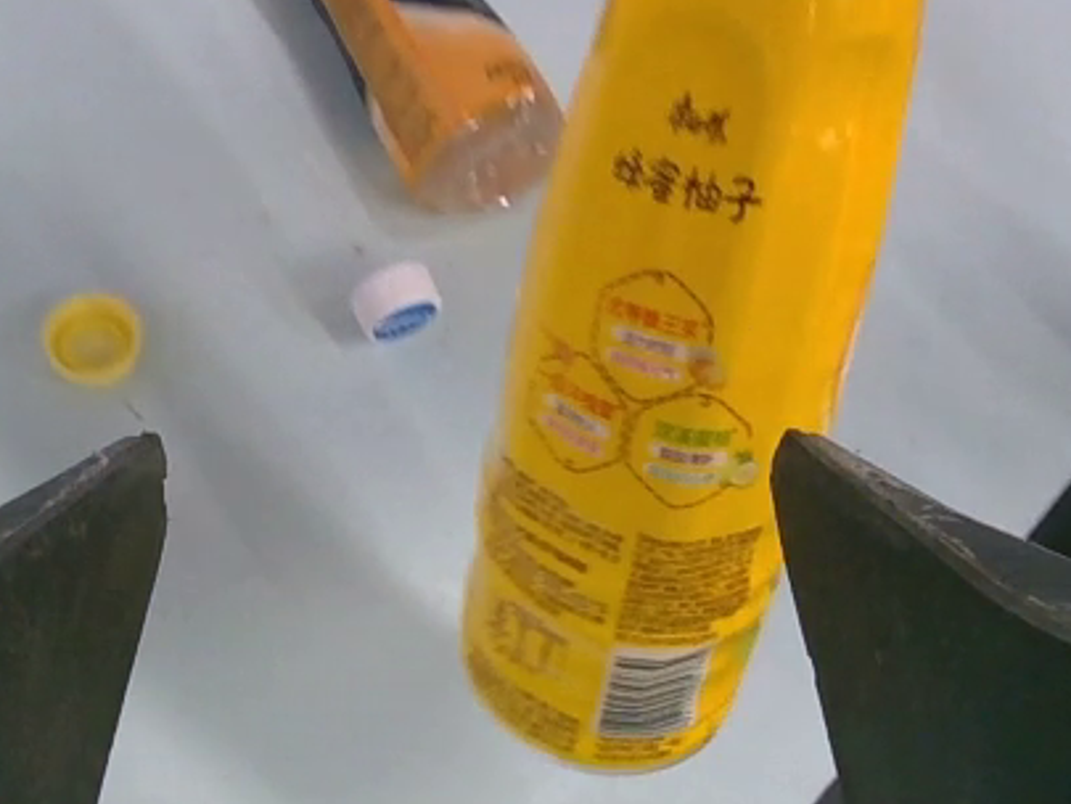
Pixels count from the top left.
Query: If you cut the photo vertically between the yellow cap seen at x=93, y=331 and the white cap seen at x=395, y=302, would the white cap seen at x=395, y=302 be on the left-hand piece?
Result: no
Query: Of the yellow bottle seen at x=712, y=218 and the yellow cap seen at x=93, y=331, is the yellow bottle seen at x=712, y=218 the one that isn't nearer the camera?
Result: no
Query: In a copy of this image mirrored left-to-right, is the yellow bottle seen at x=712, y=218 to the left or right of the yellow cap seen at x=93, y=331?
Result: left
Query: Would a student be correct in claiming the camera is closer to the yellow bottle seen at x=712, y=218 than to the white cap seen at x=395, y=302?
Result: yes
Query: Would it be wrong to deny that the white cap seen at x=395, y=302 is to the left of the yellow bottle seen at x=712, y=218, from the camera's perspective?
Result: yes
